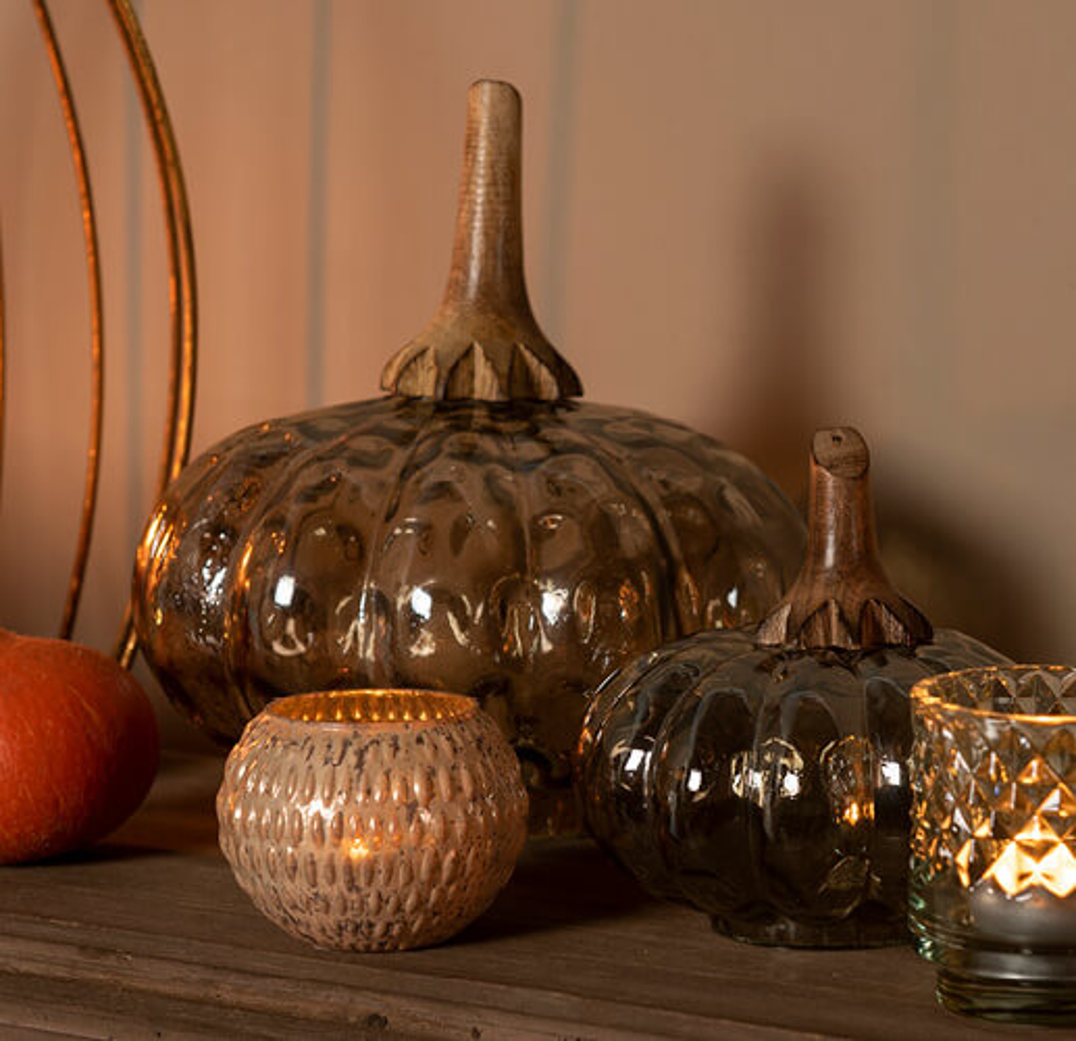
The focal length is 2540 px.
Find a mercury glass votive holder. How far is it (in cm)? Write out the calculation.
Pixel: (373, 817)
Edge pixels: (219, 819), (525, 815)
Size in the image = sqrt((525 - 219)**2 + (819 - 815)**2) = 306 px
True size ~ 8.8 cm
Distance = focal length * true size / size in the image = 2540 * 8.8 / 306 = 73.0 cm
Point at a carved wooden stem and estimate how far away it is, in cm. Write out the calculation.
Pixel: (485, 282)
Edge pixels: (477, 398), (494, 82)
Size in the image = sqrt((494 - 477)**2 + (398 - 82)**2) = 316 px
True size ~ 11.0 cm
Distance = focal length * true size / size in the image = 2540 * 11.0 / 316 = 88.4 cm
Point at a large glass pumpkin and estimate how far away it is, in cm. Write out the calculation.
Pixel: (454, 521)
Edge pixels: (136, 615), (741, 459)
Size in the image = sqrt((741 - 136)**2 + (615 - 459)**2) = 625 px
True size ~ 20.5 cm
Distance = focal length * true size / size in the image = 2540 * 20.5 / 625 = 83.3 cm
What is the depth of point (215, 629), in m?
0.850
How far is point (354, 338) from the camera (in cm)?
101.5
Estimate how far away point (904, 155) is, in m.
0.915
